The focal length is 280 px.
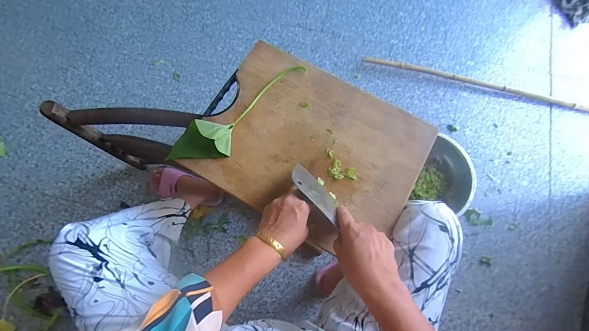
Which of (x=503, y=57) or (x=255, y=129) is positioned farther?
(x=503, y=57)

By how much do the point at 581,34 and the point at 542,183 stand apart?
605 mm

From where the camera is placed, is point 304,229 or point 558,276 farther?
point 558,276

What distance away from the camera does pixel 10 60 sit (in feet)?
3.457

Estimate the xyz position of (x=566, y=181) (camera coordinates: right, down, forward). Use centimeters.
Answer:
(84.0, 4.9, 86.5)

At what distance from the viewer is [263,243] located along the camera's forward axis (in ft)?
1.230

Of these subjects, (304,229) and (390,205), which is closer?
(304,229)

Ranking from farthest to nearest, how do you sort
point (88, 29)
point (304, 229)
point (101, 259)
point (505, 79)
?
point (88, 29)
point (505, 79)
point (101, 259)
point (304, 229)

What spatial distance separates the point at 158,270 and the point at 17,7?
136.7 cm

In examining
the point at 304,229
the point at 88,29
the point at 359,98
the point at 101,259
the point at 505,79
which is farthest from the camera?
the point at 88,29

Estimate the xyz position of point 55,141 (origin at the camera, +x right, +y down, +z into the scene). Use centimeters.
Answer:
(-80.2, -8.2, 94.1)

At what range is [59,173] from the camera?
0.902 metres

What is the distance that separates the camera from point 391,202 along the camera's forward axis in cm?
48.6

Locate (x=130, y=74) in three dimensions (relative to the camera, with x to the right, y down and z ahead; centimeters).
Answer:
(-59.4, -33.0, 101.7)

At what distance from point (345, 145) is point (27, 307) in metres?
0.990

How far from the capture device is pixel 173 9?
3.659ft

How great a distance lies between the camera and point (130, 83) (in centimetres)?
100.8

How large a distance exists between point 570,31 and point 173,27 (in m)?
1.479

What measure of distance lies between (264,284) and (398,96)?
2.444 feet

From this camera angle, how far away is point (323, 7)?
1.085 meters

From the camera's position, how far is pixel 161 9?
1.122 metres

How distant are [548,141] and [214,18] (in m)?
1.244

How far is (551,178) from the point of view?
0.870m
